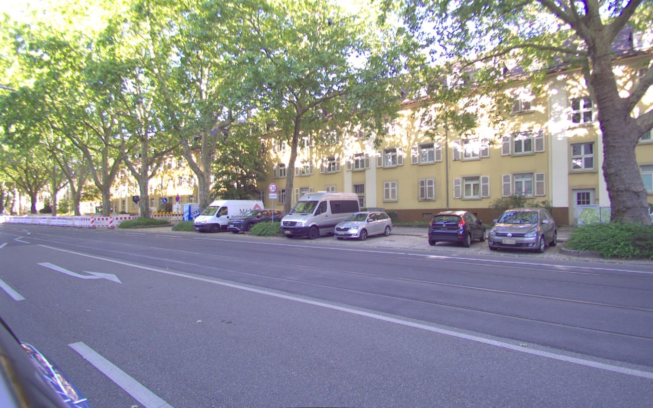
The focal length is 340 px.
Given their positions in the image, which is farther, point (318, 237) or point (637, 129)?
point (318, 237)

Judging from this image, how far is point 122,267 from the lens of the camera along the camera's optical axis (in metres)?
9.18

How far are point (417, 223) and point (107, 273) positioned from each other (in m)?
21.4

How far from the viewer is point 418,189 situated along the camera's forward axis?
1126 inches

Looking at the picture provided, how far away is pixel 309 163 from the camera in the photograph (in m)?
36.1

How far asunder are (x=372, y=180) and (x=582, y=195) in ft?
50.5

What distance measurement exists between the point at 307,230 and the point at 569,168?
17.7m

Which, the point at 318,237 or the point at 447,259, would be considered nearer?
the point at 447,259

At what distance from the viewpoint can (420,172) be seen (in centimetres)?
2850

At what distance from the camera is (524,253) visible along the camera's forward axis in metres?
12.1

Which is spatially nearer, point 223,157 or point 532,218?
point 532,218

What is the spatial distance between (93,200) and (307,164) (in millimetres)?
52962

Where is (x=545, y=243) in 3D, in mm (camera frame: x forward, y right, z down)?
(12078, 7976, 1409)

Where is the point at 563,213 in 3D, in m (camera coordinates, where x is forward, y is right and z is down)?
(22.12, 15.78, 0.63)

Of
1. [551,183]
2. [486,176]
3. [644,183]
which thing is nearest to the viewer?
[644,183]

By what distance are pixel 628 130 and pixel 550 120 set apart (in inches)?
497

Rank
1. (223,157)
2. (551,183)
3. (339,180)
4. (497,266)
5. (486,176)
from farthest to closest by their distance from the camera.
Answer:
1. (223,157)
2. (339,180)
3. (486,176)
4. (551,183)
5. (497,266)

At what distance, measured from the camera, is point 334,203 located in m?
19.9

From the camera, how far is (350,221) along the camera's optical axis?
59.7 ft

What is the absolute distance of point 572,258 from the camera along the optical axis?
1091 centimetres

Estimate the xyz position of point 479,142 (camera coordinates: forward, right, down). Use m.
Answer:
(25.67, 11.94, -4.40)

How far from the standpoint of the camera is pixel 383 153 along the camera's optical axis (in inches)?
1210

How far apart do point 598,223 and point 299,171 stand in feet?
92.5
